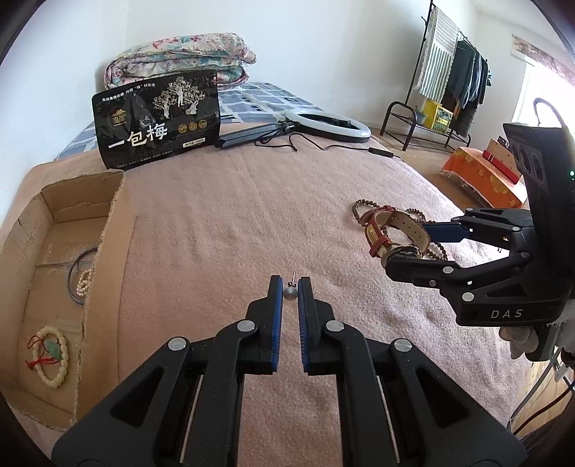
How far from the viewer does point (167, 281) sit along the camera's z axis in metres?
0.182

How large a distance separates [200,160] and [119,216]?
21.4cm

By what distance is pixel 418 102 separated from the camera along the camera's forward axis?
163.2cm

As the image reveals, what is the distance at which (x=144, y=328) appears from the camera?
14.3 cm

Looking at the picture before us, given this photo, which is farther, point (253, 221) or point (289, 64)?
point (289, 64)

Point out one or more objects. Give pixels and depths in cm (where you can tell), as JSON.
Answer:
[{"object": "small grey pearl stud earring", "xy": [289, 293], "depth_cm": 12.0}, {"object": "cream bead bracelet", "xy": [50, 350]}, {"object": "cardboard box", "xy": [104, 230], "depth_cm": 13.3}, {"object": "clothes rack", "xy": [449, 83], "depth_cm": 139.5}]

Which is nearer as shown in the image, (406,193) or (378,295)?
(378,295)

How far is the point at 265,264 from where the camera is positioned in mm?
216

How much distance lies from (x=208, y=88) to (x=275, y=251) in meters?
0.329

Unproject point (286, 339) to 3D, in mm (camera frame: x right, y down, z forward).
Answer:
(-2, 92, 164)

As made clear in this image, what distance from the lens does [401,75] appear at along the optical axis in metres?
1.640

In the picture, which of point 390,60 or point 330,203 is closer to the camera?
point 330,203

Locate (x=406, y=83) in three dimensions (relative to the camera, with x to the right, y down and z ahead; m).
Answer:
(1.232, -1.498, 1.715)

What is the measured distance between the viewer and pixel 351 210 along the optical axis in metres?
0.305

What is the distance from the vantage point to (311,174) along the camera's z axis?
0.367 metres

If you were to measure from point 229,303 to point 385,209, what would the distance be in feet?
0.515

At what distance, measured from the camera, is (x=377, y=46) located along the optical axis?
137.0 centimetres

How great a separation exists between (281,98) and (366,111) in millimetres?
1318
